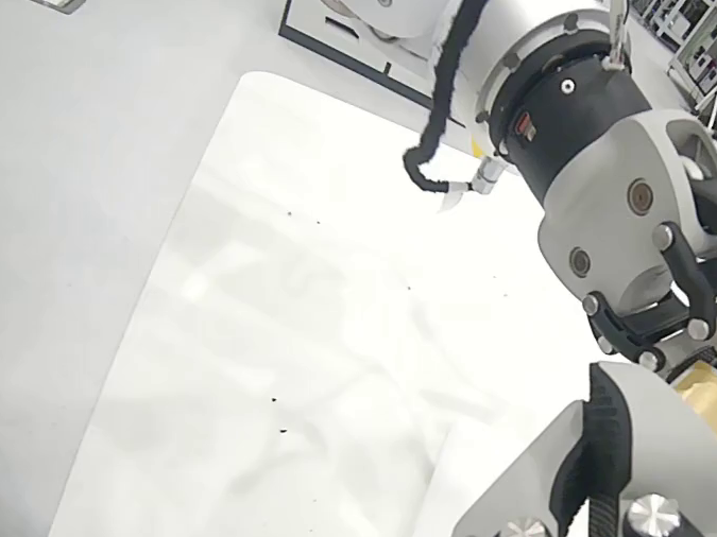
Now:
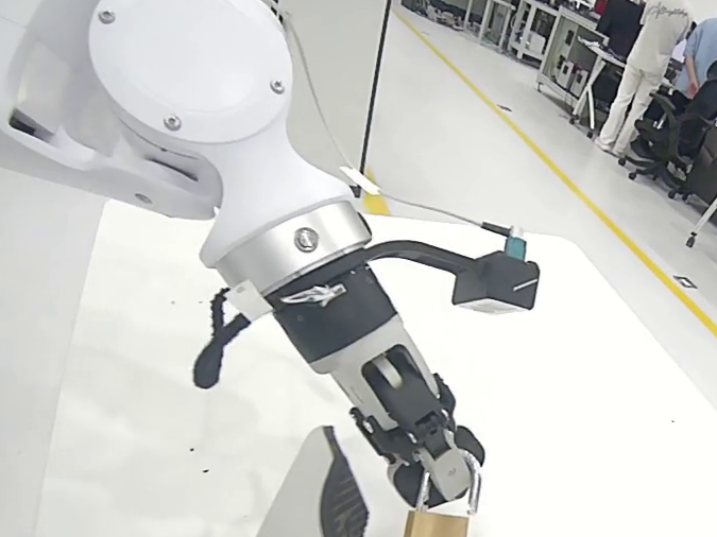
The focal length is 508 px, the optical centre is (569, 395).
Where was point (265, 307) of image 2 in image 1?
moved
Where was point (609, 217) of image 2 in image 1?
hidden
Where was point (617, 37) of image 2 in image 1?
out of view
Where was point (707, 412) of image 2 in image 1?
out of view
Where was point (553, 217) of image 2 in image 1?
hidden
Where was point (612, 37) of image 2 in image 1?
out of view
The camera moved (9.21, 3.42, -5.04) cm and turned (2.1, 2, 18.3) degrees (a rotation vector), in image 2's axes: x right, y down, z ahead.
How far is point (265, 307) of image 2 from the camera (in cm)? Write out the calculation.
In image 1: it moved, so can't triangulate
Estimated depth: about 25.4 cm
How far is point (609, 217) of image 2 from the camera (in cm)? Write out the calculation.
In image 1: hidden, so can't triangulate
Estimated depth: about 335.7 cm
